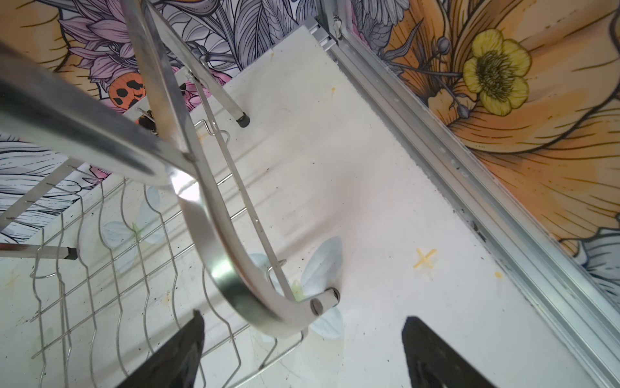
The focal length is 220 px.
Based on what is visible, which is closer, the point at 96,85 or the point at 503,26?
the point at 503,26

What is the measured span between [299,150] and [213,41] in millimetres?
198

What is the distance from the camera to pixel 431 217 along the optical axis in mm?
214

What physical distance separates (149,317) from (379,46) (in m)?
0.435

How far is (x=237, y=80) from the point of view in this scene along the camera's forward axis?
339 mm

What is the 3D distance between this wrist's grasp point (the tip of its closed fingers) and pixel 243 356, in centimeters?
17.9

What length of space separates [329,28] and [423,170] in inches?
9.44

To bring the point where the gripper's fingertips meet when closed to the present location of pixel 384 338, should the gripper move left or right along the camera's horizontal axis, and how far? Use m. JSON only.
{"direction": "right", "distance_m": 0.072}

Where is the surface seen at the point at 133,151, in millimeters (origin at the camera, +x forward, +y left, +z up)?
(70, 55, 16)

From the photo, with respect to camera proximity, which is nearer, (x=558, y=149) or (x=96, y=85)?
(x=558, y=149)

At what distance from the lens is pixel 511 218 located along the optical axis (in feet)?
0.670

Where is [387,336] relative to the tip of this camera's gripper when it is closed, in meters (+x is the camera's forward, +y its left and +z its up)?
(0.102, -0.076, -0.063)

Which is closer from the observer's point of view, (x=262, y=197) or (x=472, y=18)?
(x=472, y=18)

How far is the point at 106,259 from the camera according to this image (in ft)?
1.051

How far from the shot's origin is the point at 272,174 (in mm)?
275

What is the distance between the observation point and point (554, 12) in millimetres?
124

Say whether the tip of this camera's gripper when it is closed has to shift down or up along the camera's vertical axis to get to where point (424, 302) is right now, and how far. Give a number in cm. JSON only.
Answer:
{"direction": "down", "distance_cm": 3.3}

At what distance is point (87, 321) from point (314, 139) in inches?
15.14

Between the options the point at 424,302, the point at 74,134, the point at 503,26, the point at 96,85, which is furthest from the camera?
the point at 96,85

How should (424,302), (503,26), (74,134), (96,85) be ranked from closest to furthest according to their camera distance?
1. (74,134)
2. (503,26)
3. (424,302)
4. (96,85)

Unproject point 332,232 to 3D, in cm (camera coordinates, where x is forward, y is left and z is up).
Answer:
(23.5, -3.0, -3.0)

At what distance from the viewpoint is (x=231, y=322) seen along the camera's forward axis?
0.792ft

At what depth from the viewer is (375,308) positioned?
206 millimetres

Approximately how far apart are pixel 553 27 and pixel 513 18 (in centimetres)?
2.5

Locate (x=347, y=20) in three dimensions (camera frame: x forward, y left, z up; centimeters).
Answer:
(30.1, -6.0, 23.6)

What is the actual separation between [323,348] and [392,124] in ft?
0.784

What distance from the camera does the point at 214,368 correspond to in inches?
9.21
